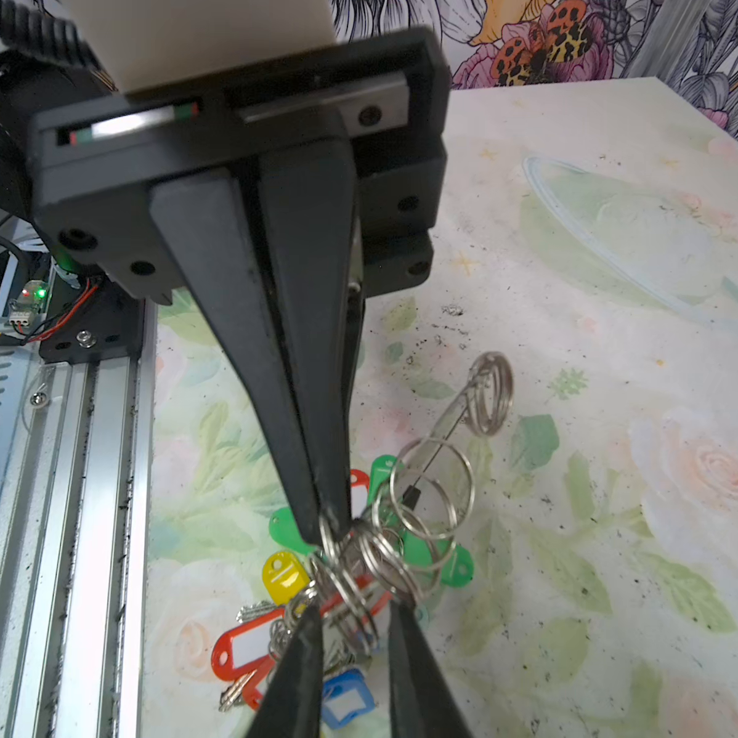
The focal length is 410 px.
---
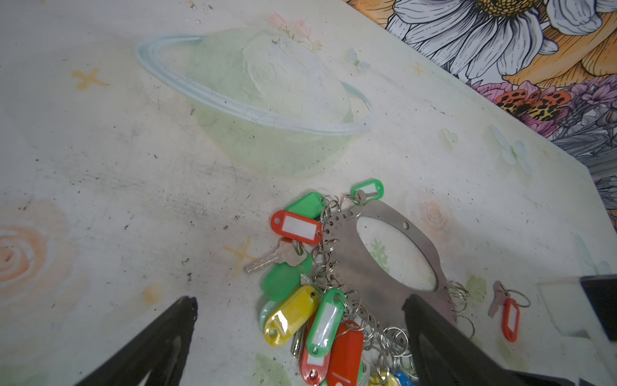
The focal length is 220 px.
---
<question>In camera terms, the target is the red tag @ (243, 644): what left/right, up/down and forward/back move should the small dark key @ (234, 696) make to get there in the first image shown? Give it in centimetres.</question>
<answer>right 0.2, up 1.9 and forward 1.0</answer>
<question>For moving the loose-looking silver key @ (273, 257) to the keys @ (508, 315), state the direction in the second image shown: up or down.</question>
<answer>down</answer>
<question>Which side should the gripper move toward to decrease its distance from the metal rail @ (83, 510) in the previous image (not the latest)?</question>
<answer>left</answer>
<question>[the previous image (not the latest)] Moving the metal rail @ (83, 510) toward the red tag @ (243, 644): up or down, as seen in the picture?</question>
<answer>down</answer>
